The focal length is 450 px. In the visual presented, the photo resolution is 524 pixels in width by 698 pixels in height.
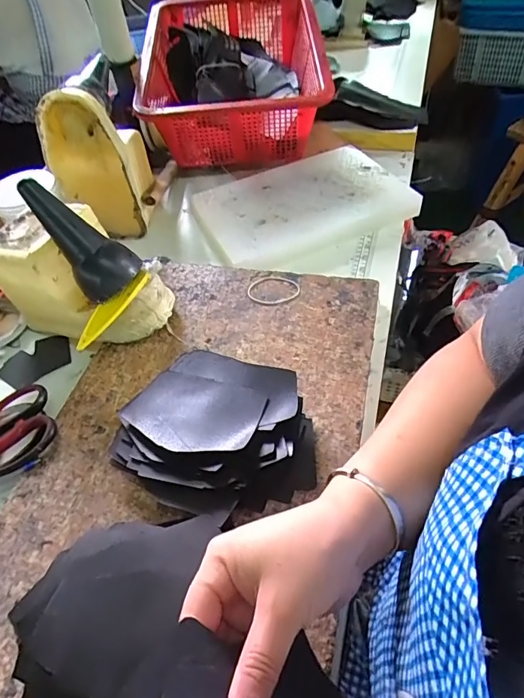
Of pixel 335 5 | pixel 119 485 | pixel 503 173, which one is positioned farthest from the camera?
pixel 503 173

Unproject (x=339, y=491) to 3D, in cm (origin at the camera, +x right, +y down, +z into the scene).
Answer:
(4.7, 8.7, 27.8)

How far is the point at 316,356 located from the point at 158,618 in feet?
0.92

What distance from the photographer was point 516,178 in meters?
1.43

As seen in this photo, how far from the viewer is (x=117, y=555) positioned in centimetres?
31.8

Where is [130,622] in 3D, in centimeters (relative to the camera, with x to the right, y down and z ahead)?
(-8.4, 17.3, 28.8)

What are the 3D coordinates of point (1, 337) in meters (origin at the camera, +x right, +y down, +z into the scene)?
(-0.321, -0.014, 0.561)

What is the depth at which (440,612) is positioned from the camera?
184 mm

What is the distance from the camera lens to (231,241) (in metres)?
0.62

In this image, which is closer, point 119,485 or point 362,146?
point 119,485

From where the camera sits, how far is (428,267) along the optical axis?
90.5cm

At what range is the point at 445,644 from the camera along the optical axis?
0.18 metres

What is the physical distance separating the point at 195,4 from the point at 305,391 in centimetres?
71.9

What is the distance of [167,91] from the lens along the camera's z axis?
782mm

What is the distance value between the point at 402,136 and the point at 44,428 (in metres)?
0.72

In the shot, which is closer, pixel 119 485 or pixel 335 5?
pixel 119 485

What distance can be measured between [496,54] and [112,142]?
138.7 cm

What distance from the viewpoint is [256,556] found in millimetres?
240

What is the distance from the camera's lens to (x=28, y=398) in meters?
0.49

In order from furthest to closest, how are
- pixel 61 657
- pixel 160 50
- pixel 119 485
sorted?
pixel 160 50 > pixel 119 485 > pixel 61 657

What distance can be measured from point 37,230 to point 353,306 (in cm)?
35.4

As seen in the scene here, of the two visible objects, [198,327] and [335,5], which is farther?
[335,5]

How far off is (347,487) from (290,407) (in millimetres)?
123
